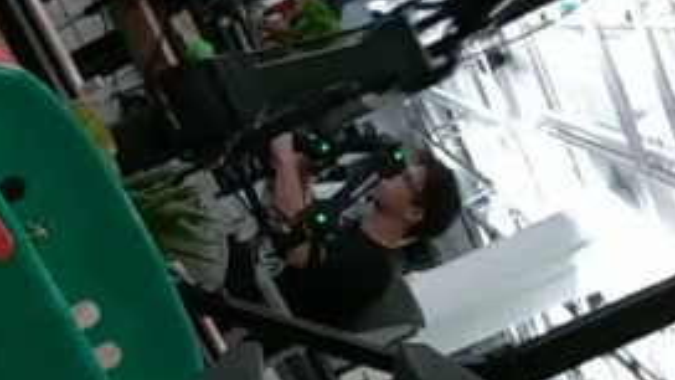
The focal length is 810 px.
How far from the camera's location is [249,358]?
0.10 metres

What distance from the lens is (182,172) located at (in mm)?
539

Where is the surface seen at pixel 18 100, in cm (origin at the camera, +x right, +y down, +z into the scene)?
(-16.0, -4.5, 39.5)

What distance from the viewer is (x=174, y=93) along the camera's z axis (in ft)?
2.35

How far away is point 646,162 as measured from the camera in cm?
442.0

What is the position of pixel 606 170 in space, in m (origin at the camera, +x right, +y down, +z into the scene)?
(1.494, -0.102, 4.661)

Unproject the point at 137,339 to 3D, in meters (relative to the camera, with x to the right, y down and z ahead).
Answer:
(-0.112, 0.083, 0.436)

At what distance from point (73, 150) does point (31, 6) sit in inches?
16.38

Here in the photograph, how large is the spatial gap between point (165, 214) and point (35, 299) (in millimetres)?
245

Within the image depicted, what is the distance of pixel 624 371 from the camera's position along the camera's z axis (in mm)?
4326

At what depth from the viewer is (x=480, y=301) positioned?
3.90 m

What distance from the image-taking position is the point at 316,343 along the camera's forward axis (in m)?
0.79

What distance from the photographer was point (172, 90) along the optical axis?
718mm

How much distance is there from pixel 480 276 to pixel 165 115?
332.2 centimetres

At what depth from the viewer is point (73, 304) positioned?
0.43 meters
